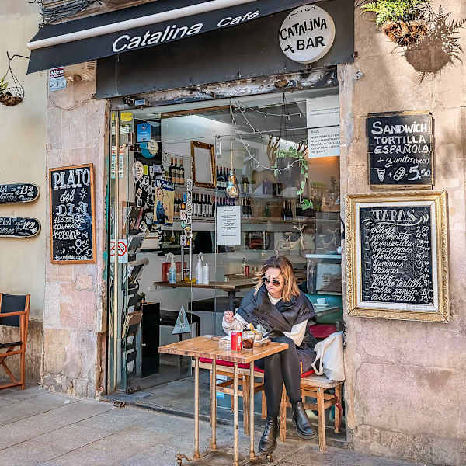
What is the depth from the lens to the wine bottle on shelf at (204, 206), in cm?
655.9
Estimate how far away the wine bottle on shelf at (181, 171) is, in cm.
677.1
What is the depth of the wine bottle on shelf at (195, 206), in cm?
680.5
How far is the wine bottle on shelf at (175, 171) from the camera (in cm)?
671.9
